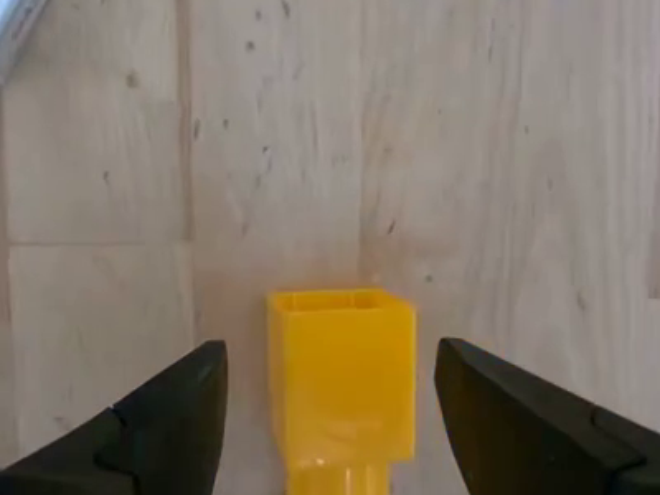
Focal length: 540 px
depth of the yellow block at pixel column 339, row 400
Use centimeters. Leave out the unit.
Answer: 11.9
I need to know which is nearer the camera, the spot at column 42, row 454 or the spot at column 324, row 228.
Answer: spot at column 42, row 454
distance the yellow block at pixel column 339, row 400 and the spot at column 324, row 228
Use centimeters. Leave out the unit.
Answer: 5.0
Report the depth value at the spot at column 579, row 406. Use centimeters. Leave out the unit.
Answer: 7.6
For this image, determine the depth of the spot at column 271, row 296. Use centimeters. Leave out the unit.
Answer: 14.5
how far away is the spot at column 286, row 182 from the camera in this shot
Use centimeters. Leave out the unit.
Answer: 14.6
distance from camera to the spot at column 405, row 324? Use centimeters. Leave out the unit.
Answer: 12.2
